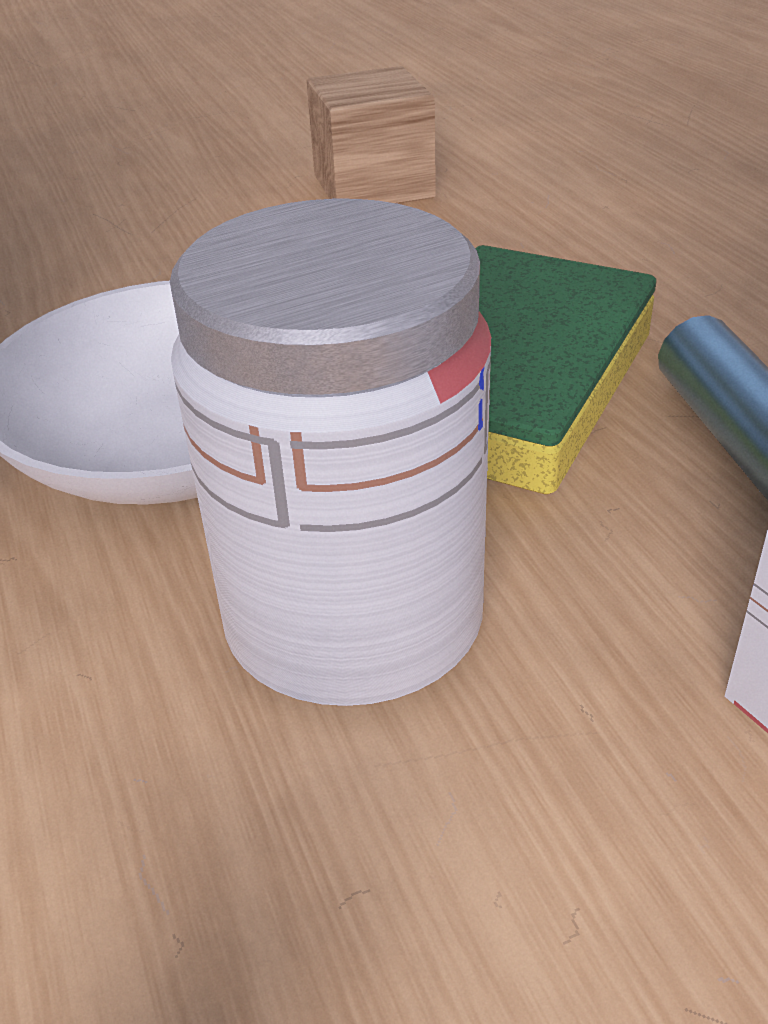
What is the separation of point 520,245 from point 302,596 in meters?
0.280

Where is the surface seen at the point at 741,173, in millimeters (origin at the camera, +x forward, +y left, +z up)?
(514, -179, 169)

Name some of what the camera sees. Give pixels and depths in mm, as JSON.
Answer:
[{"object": "cube", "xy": [373, 135], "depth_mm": 477}]

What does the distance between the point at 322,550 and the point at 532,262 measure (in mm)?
212

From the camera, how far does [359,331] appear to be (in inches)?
7.59

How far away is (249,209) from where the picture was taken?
504 millimetres

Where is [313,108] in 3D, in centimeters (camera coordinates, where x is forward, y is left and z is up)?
(50.0, 3.4, 19.6)

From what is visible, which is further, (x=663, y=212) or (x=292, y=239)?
(x=663, y=212)

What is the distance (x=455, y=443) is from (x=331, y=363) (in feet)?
0.119

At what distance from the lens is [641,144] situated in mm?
550

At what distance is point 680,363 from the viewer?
0.346 m

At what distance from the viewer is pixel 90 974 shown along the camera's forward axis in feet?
0.688

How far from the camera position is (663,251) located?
451 millimetres

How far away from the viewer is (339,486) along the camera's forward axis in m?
0.210

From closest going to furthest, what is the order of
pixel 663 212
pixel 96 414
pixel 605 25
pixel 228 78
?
pixel 96 414 < pixel 663 212 < pixel 228 78 < pixel 605 25

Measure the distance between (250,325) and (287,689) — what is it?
0.326ft

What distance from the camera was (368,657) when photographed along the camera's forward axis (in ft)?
0.797

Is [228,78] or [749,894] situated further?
[228,78]
